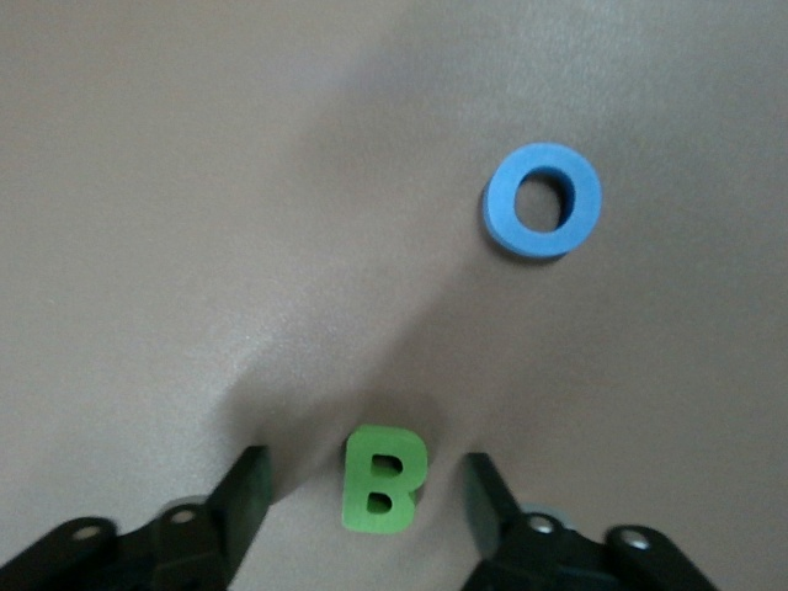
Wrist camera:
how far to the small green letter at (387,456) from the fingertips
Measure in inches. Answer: 0.8 in
